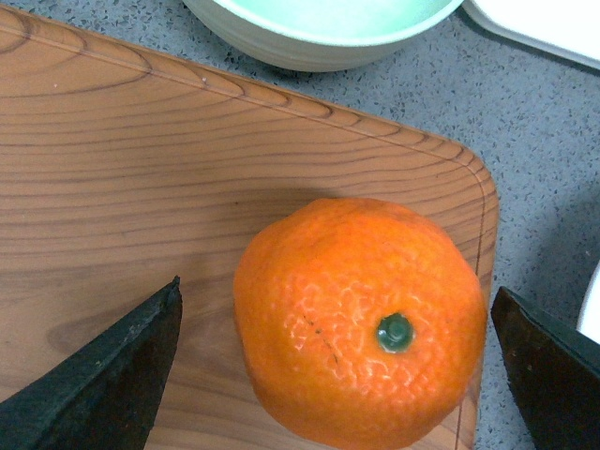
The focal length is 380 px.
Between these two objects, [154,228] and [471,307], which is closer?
[471,307]

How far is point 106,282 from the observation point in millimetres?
137

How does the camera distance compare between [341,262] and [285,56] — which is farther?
[285,56]

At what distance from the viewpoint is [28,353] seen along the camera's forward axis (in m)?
0.13

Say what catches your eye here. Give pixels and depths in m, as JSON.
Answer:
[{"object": "orange", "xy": [360, 319], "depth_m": 0.083}]

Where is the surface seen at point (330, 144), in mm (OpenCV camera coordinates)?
(13, -38, 164)

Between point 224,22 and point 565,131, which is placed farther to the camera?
point 565,131

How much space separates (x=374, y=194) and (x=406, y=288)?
0.09 meters

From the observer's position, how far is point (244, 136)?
15.6 centimetres

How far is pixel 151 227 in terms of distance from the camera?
144 millimetres

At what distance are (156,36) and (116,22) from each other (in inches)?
0.68

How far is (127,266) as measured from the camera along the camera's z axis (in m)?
0.14

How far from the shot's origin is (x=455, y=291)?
91 mm

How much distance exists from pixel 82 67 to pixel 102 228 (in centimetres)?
6.5

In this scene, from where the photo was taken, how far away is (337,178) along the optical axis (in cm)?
16.3

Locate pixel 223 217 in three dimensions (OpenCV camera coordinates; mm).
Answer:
(-30, -5, 150)

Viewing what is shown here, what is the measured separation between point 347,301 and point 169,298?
43 millimetres

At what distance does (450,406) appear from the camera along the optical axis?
0.292 ft
